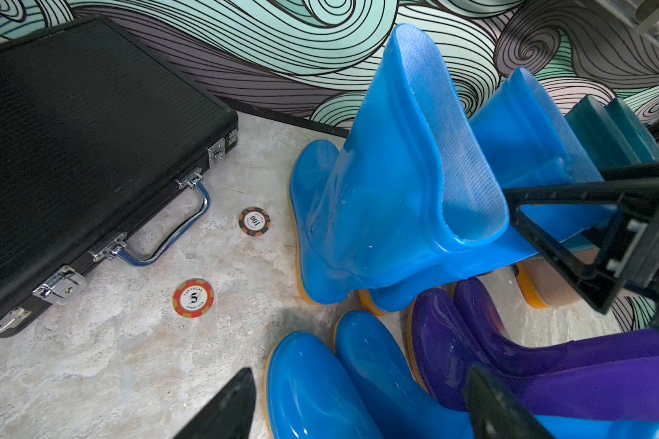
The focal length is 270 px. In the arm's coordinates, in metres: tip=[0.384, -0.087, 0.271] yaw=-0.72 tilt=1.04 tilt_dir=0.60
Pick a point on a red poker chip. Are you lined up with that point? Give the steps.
Red poker chip: pixel (193, 297)
Spot straight below the gripper: (276, 382)
Error right in the picture ~ -0.098 m
Error up in the picture ~ 0.079 m
Picture right, in the arm's axes = (cos(yaw), sin(yaw)) = (cos(-0.72), sin(-0.72)) = (0.752, -0.659)
Picture up, in the arm's axes = (-sin(yaw), cos(yaw)) = (0.659, 0.752)
Move = error right * picture right + error up * picture up = -0.098 * (0.752, -0.659) + 0.079 * (0.659, 0.752) = (-0.022, 0.124) m
Goal = tip + move = (0.384, -0.087) + (-0.022, 0.124) = (0.362, 0.037) m
Distance to move = sqrt((-0.022)**2 + 0.124**2) = 0.126 m
Lined up (within 0.02 m)? 0.126 >= 0.02, so no
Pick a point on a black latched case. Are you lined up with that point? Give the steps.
Black latched case: pixel (98, 127)
Spot straight below the gripper: (276, 382)
Error right in the picture ~ -0.217 m
Error up in the picture ~ 0.218 m
Picture right, in the arm's axes = (cos(yaw), sin(yaw)) = (cos(-0.72), sin(-0.72)) = (0.752, -0.659)
Picture up, in the arm's axes = (-sin(yaw), cos(yaw)) = (0.659, 0.752)
Move = error right * picture right + error up * picture up = -0.217 * (0.752, -0.659) + 0.218 * (0.659, 0.752) = (-0.020, 0.307) m
Goal = tip + move = (0.384, -0.087) + (-0.020, 0.307) = (0.364, 0.220) m
Distance to move = sqrt((-0.020)**2 + 0.307**2) = 0.308 m
Lined up (within 0.02 m)? 0.308 >= 0.02, so no
